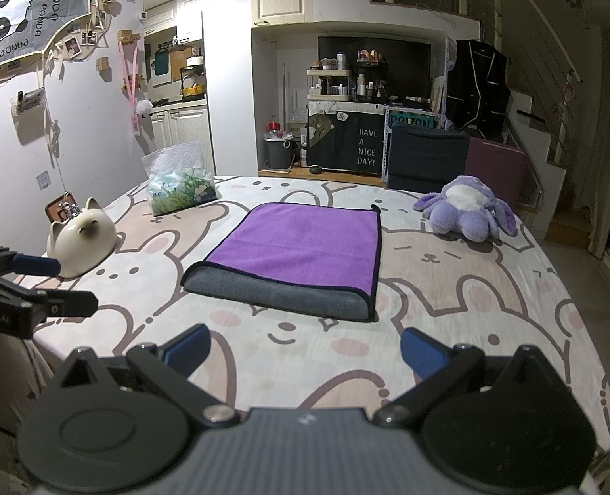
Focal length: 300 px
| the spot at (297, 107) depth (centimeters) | 254 |
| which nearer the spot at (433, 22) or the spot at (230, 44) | spot at (433, 22) |
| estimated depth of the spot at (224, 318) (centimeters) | 40 |
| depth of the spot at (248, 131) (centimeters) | 228 |
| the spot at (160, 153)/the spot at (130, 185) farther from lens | spot at (130, 185) |
